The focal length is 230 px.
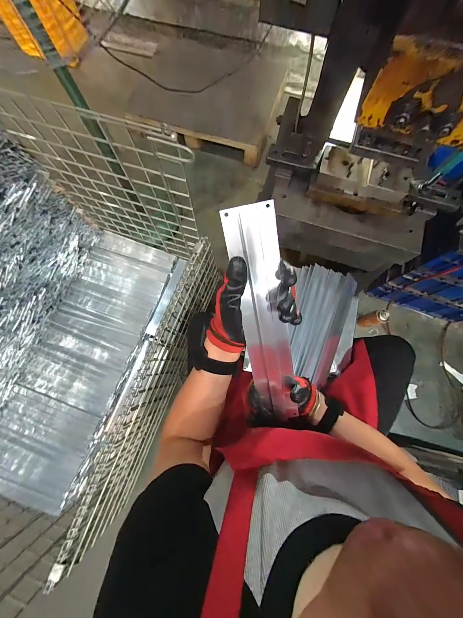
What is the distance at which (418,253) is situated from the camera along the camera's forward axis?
0.538m

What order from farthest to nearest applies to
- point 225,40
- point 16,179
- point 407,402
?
point 225,40 > point 407,402 > point 16,179

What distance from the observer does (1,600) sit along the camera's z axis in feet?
1.559

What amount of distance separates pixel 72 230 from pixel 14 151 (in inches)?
10.48

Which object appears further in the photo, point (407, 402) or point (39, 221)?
point (407, 402)

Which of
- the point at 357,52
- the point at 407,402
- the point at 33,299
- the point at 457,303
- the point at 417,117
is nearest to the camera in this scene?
the point at 417,117

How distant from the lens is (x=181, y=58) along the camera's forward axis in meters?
1.531

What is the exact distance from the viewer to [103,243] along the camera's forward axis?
3.207ft

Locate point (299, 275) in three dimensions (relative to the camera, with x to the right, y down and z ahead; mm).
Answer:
(187, -93, 640)

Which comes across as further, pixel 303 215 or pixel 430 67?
pixel 303 215

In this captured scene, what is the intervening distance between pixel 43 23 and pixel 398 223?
1.010 m

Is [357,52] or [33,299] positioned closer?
[357,52]

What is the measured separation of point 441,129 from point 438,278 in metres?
0.854

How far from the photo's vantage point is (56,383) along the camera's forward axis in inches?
34.70

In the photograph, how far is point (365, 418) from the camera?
0.496 metres

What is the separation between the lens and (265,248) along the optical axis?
11.03 inches

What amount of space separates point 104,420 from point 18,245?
0.604 metres

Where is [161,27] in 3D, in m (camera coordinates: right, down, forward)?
(-0.435, -1.735, 1.436)

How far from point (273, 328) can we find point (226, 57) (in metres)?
2.017

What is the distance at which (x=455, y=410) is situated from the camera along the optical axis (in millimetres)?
1115

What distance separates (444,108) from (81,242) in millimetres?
1018

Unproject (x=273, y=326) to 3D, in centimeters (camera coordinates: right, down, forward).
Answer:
(5.7, 2.4, 31.6)

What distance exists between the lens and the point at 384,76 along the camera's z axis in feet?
0.991
